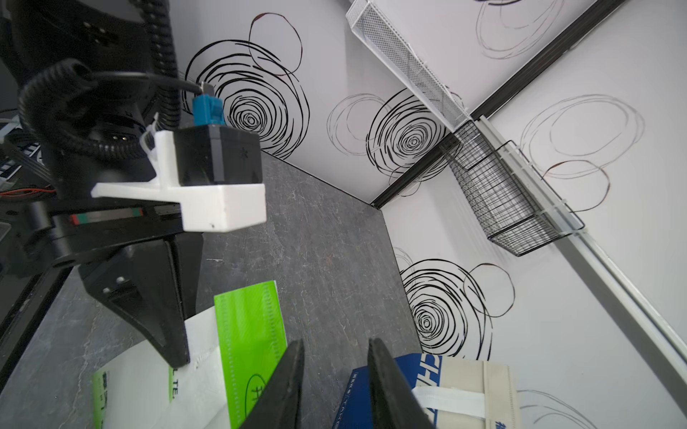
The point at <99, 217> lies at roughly 12.6 centimeters from the camera.
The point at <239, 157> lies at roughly 11.2 centimeters from the camera.
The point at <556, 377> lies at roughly 47.0 centimeters from the camera.
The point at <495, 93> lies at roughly 68.9 centimeters from the camera.
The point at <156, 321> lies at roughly 16.0 centimeters from the camera.
